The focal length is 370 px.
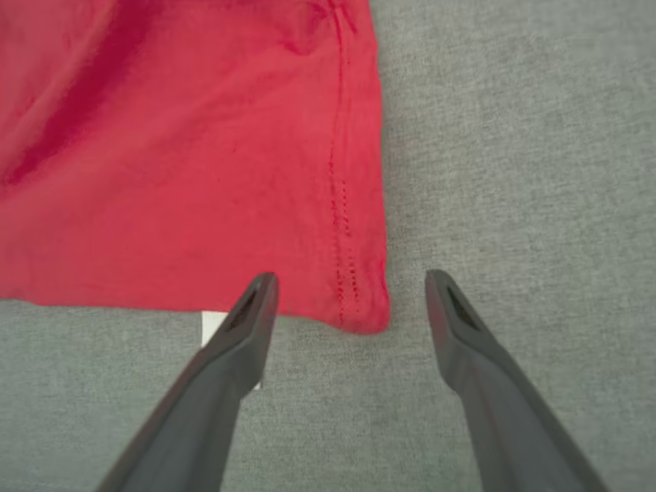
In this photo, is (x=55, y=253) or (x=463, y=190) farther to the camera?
(x=55, y=253)

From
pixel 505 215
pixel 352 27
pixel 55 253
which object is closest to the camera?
pixel 505 215

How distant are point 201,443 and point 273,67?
138 mm

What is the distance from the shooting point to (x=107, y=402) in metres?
0.16

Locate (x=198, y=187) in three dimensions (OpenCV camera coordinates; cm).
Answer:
(-5.3, -2.4, 15.2)

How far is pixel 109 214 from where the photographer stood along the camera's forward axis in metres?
0.16

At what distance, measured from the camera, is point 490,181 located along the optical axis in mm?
127

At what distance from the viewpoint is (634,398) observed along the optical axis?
0.345 ft

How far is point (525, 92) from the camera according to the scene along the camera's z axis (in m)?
0.13

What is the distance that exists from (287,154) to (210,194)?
0.120 ft

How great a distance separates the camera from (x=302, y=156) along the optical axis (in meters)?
0.14

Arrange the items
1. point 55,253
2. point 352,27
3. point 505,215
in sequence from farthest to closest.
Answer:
point 55,253 > point 352,27 > point 505,215

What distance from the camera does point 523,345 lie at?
0.12 m

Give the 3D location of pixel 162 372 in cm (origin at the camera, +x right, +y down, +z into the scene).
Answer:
(-6.9, 5.3, 15.4)

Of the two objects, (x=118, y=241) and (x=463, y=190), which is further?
(x=118, y=241)

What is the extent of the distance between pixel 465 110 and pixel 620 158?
0.05 m

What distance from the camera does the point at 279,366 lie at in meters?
0.14

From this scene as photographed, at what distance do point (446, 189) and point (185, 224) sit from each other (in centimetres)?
10.4

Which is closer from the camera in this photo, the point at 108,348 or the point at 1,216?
the point at 108,348

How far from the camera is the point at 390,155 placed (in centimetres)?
13.9

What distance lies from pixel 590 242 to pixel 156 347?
168 mm

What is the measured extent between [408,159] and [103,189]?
13.3 cm

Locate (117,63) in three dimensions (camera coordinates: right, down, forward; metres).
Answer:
(-0.099, -0.086, 0.175)
